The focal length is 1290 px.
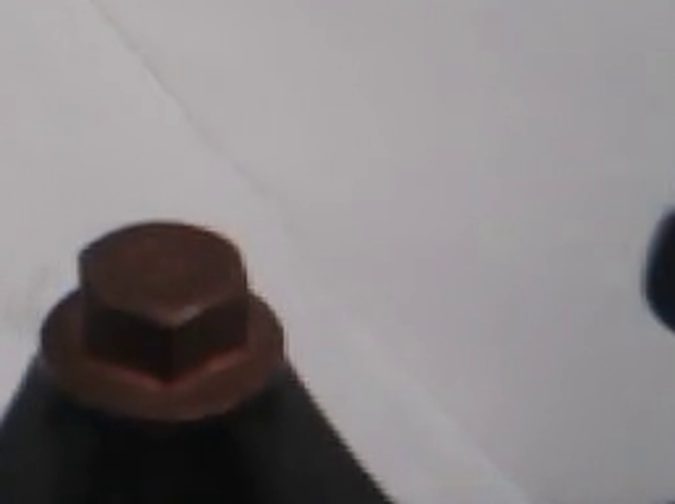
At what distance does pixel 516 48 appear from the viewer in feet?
2.101

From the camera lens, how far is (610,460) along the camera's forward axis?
0.723 m

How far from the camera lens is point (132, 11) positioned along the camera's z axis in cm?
70.1

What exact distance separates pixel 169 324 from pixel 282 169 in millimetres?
612

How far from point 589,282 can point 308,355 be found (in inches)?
5.68

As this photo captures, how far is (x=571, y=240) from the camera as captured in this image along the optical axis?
26.52 inches

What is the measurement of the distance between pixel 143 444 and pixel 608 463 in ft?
2.125

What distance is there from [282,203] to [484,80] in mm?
136

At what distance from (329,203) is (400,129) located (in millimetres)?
60

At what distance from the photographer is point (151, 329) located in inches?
3.96

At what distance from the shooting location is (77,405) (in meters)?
0.102

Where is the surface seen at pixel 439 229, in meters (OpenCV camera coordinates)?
(0.052, -0.012, 0.693)

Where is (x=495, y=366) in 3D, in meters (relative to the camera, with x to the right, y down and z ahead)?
(0.081, 0.058, 0.717)

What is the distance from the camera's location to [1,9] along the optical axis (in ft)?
2.148

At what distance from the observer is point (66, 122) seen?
645 millimetres

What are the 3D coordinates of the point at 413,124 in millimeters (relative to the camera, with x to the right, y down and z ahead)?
(39, -65, 675)

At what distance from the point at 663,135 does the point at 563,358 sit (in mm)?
134

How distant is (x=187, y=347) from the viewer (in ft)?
0.334
